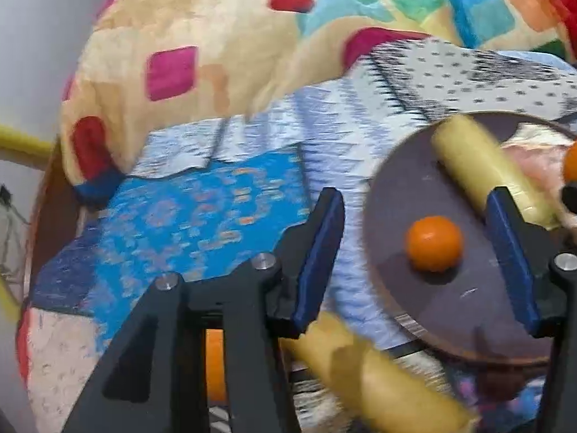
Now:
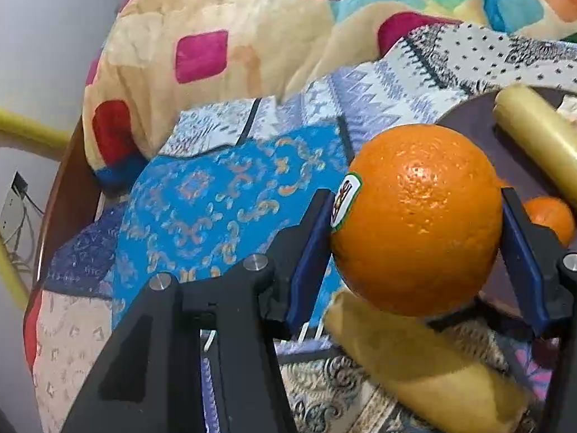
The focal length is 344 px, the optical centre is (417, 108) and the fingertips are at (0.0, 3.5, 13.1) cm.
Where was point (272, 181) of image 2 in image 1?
[232, 211]
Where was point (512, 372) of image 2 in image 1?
[458, 399]
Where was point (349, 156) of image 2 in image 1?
[303, 187]
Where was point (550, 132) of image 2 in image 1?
[491, 172]
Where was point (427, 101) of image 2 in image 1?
[384, 128]
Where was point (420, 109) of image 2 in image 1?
[376, 136]
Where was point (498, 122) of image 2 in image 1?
[440, 160]
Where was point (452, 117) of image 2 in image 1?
[404, 148]
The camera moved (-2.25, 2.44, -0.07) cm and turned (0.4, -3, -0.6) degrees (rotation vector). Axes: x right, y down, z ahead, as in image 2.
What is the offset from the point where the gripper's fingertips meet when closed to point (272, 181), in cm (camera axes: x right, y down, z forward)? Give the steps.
In image 1: (232, 211)
Lens distortion: too large to triangulate
Depth by eye ≈ 23.0 cm
Right of the camera ≈ -10.5 cm
Down from the camera ≈ 5.3 cm
Offset = (right, down, depth) - fingertips = (-10.5, 5.3, 23.0) - (0.0, 3.5, 13.1) = (-10.5, 1.8, 9.9) cm
Between the fingers? no
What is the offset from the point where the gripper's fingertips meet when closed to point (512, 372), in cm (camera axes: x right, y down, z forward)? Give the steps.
In image 1: (458, 399)
Lens distortion: too large to triangulate
Depth by eye ≈ 13.0 cm
Right of the camera ≈ 4.8 cm
Down from the camera ≈ 13.3 cm
Offset = (right, down, depth) - fingertips = (4.8, 13.3, 13.0) - (0.0, 3.5, 13.1) = (4.8, 9.8, -0.1) cm
Between the fingers? no
